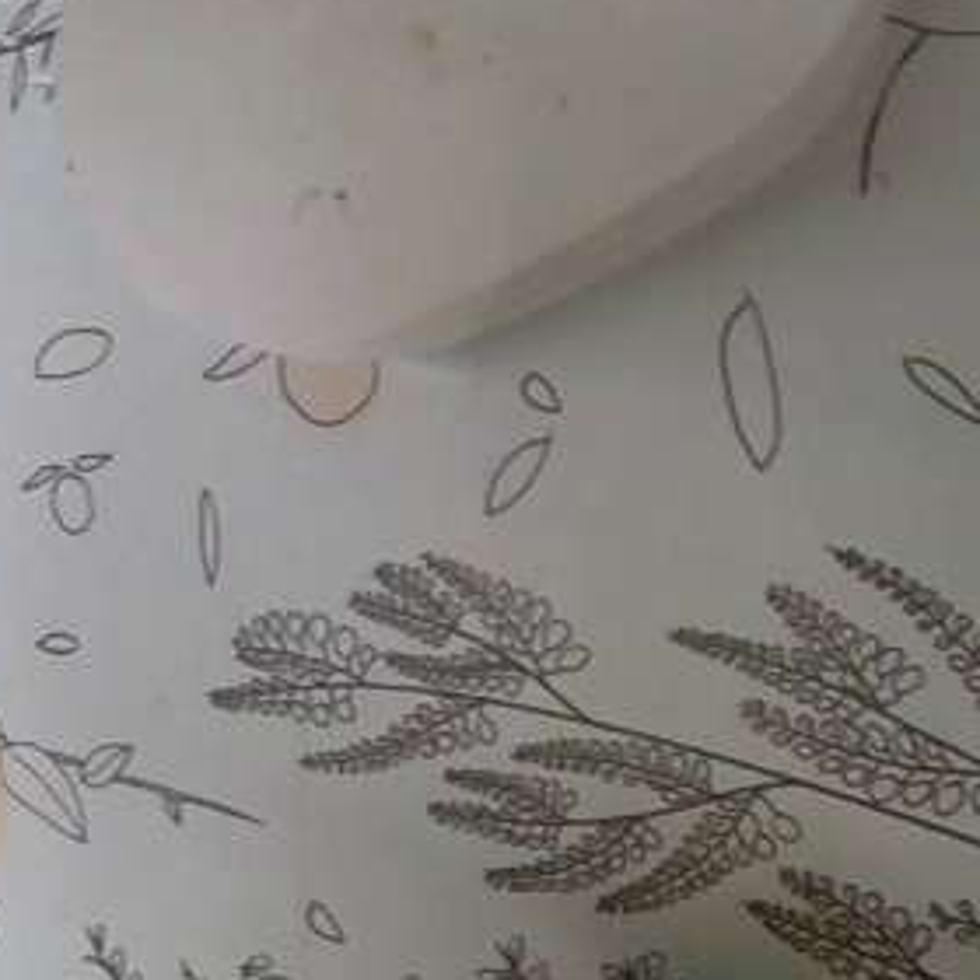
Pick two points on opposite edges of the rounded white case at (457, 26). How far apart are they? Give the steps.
Real size ≈ 5.5 cm
Edges: (64, 26), (883, 26)
Apparent size = 883 - 64 = 819 px
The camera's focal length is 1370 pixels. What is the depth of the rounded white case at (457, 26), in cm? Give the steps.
Depth = focal length * real size / apparent size = 1370 * 5.5 / 819 = 9.2 cm
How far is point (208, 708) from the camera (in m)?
0.125
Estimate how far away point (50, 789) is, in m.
0.133
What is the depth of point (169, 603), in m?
0.126
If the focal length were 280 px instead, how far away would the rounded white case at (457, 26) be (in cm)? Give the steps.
Depth = focal length * real size / apparent size = 280 * 5.5 / 819 = 1.9 cm
